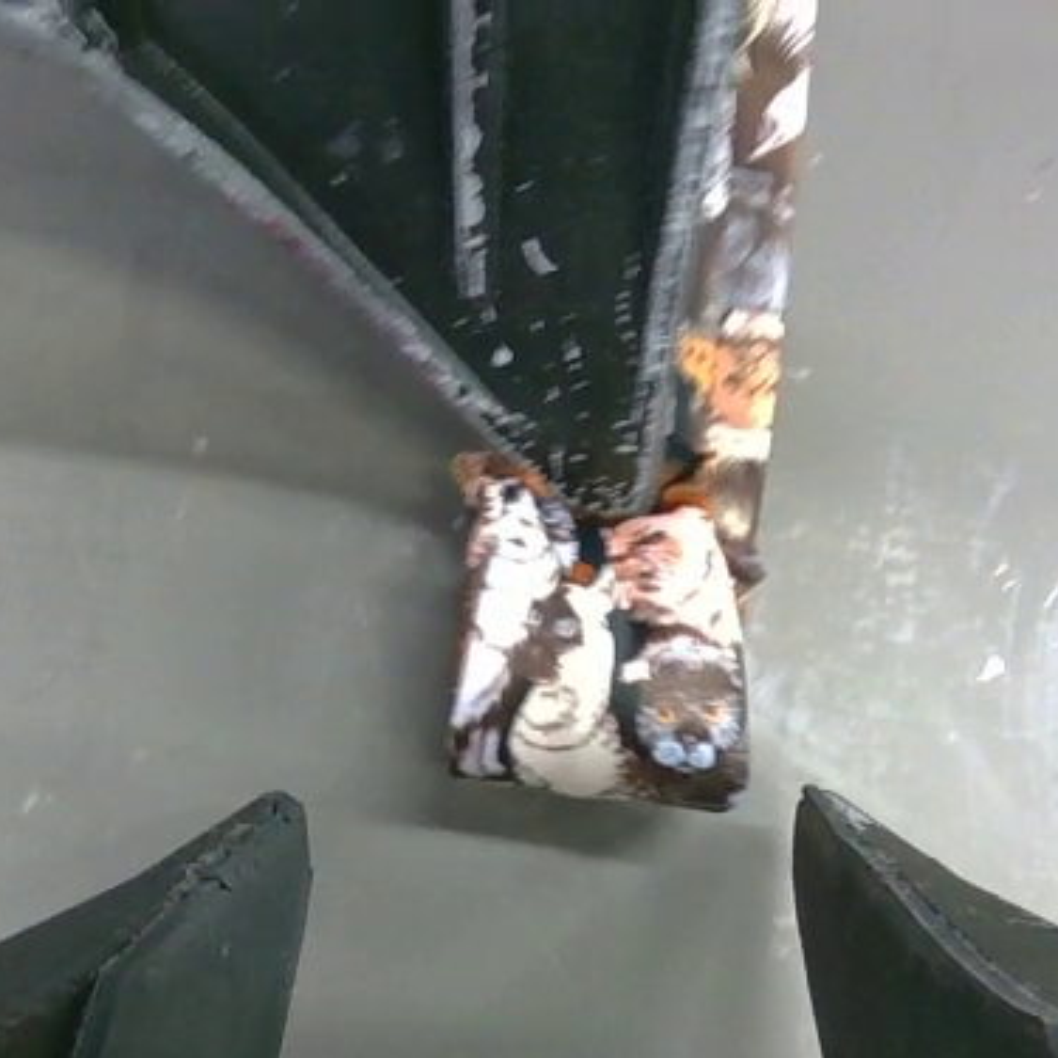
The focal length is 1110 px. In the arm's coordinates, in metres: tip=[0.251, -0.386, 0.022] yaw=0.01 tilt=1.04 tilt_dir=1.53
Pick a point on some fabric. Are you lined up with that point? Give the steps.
Fabric: pixel (602, 684)
Spot straight below the gripper: (543, 822)
Gap right in the image ≈ 0.005 m
Gap up in the image ≈ 0.015 m
Image right, in the arm's axes = (cos(yaw), sin(yaw)) = (cos(0.01), sin(0.01)) = (1.000, 0.010)
Image up, in the arm's axes = (-sin(yaw), cos(yaw)) = (-0.010, 1.000)
Move = gap right × image right + gap up × image up = 0.005 × (1.000, 0.010) + 0.015 × (-0.010, 1.000) = (0.005, 0.015) m
Target = tip + move = (0.251, -0.386) + (0.005, 0.015) = (0.256, -0.371) m
Distance to move = √(0.005² + 0.015²) = 0.016 m
Lined up (within 0.02 m)? 0.016 < 0.02, so yes
